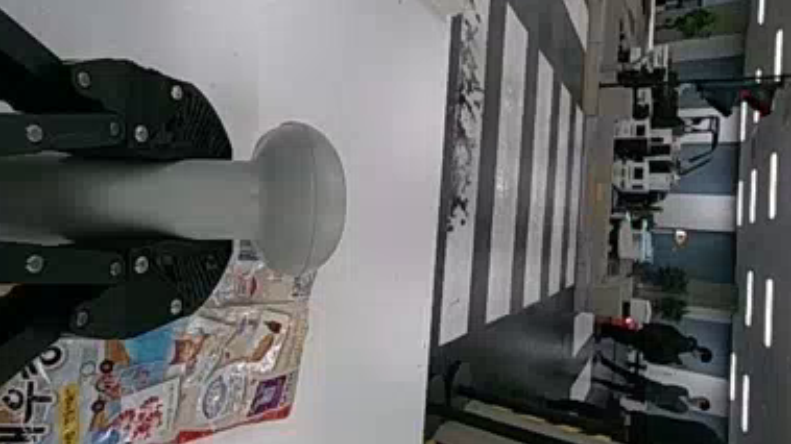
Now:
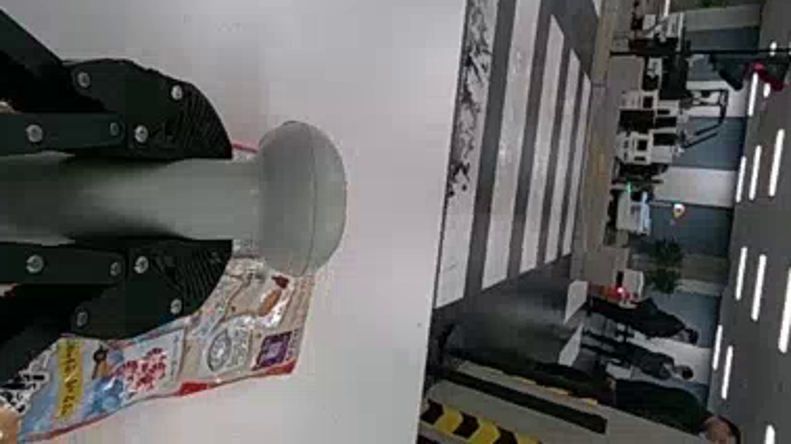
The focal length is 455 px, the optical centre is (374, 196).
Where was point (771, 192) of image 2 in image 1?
[771, 215]
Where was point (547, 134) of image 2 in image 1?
[543, 166]
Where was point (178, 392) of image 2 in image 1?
[175, 441]
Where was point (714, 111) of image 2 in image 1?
[707, 137]
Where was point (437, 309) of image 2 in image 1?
[442, 346]
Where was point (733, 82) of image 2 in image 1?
[722, 109]
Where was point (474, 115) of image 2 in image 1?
[469, 151]
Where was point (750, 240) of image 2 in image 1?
[755, 265]
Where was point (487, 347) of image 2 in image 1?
[494, 384]
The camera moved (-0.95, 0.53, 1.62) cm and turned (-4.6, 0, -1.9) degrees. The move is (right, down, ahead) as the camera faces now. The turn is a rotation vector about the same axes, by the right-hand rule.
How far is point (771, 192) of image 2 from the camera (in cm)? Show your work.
Same point in image 1: (771, 215)
Lens distortion: small
Corrected for the turn = (771, 215) rotated by (4.6, 0, 1.9) degrees = (770, 192)
Disparity in x = 770 − 771 = -1 px, too small to triangulate
Estimated depth ≈ 826.4 cm
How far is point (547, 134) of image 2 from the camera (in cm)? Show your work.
Same point in image 1: (543, 166)
Lens distortion: small
Corrected for the turn = (543, 166) rotated by (4.6, 0, 1.9) degrees = (546, 135)
Disparity in x = 546 − 547 = -1 px, too small to triangulate
Estimated depth ≈ 415.9 cm
